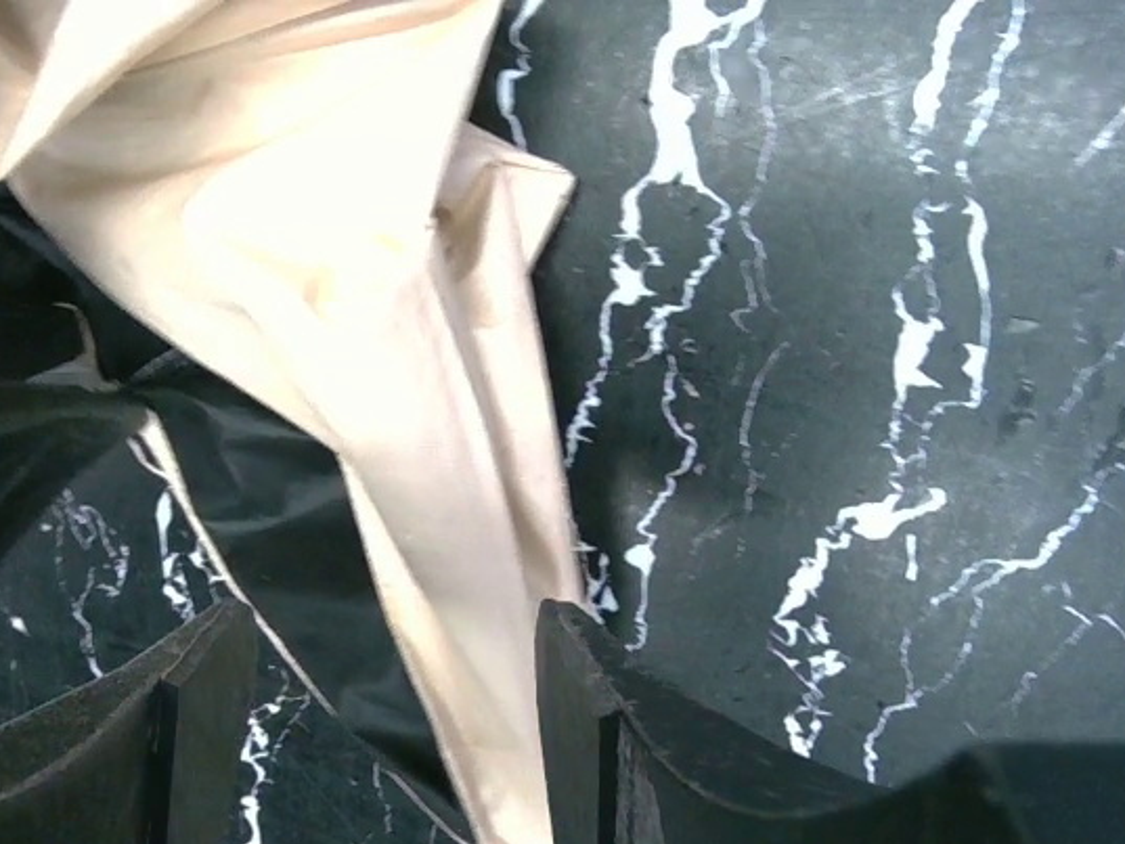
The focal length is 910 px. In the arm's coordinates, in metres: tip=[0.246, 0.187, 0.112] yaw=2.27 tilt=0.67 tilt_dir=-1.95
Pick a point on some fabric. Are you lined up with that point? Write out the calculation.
Fabric: pixel (229, 141)
Spot straight below the gripper: (503, 508)
Offset right in the image ≈ -0.064 m
Offset up in the image ≈ 0.081 m
Image right, in the arm's axes = (cos(yaw), sin(yaw)) = (cos(2.27), sin(2.27)) = (-0.644, 0.765)
Image up, in the arm's axes = (-sin(yaw), cos(yaw)) = (-0.765, -0.644)
Move = offset right · image right + offset up · image up = -0.064 · (-0.644, 0.765) + 0.081 · (-0.765, -0.644) = (-0.021, -0.101) m
Target = tip + move = (0.246, 0.187) + (-0.021, -0.101) = (0.225, 0.086) m
Length of the move = √((-0.021)² + (-0.101)²) = 0.103 m
Lined up (within 0.02 m)? 0.103 ≥ 0.02, so no
